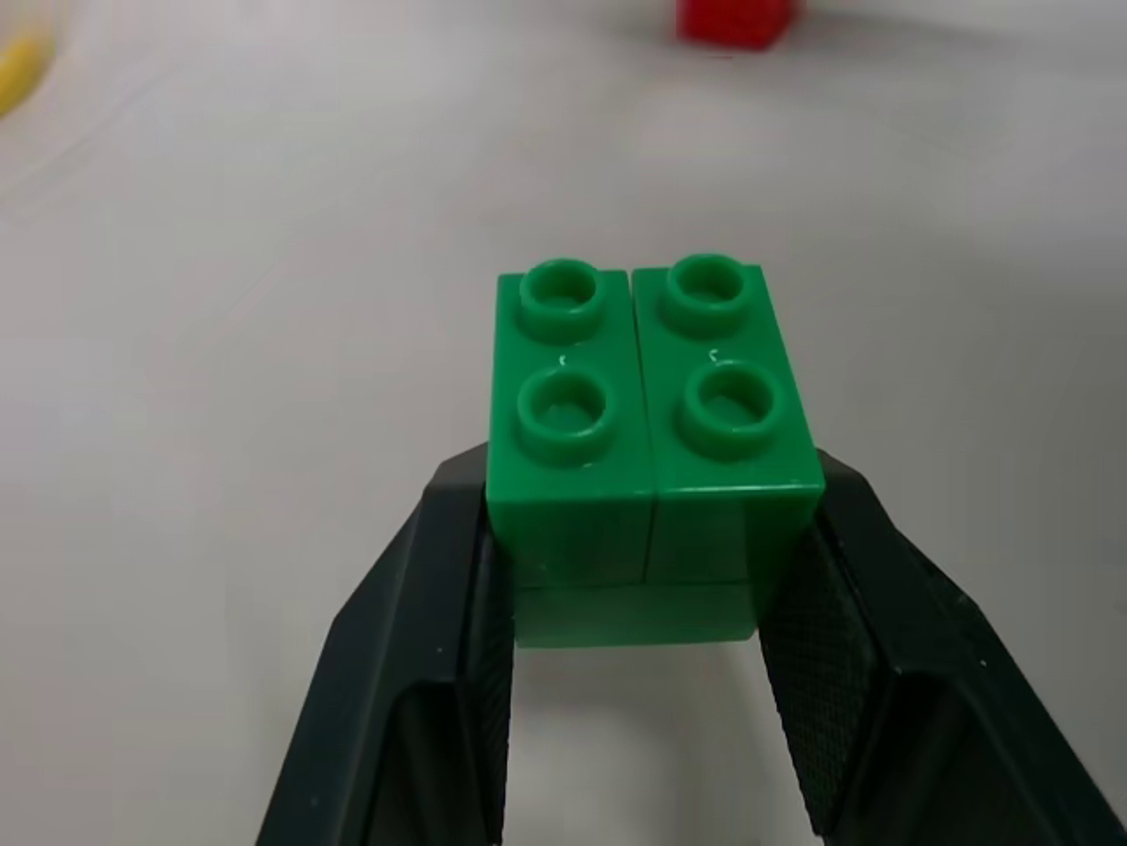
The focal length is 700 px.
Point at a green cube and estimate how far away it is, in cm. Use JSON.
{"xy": [569, 476], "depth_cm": 6.9}
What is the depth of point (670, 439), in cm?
7.1
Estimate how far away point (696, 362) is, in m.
0.077
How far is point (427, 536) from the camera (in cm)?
7.0
